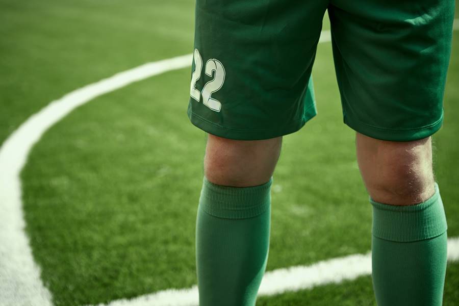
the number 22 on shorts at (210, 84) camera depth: 126.8 centimeters
